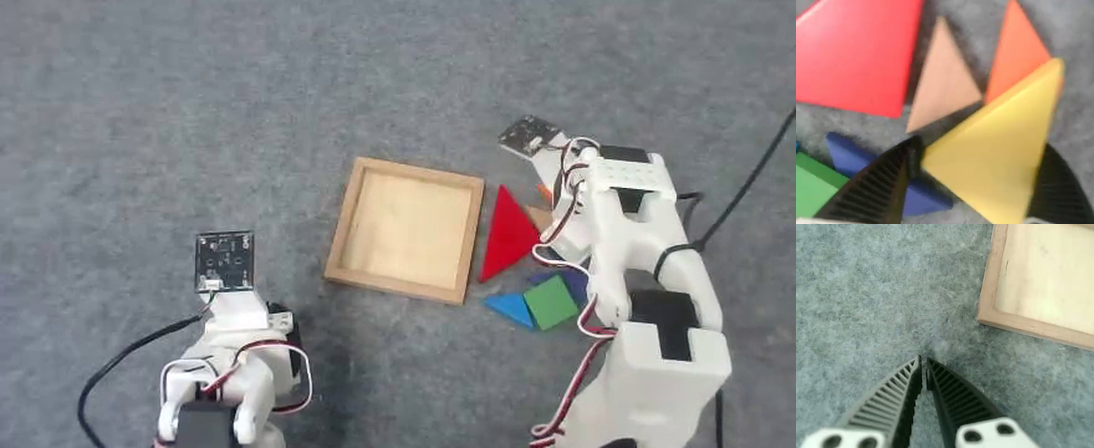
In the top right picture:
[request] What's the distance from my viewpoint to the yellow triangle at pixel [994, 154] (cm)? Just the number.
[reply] 10
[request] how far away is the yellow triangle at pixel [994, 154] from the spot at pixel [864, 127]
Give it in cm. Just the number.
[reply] 6
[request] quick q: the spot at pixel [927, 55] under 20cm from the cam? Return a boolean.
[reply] True
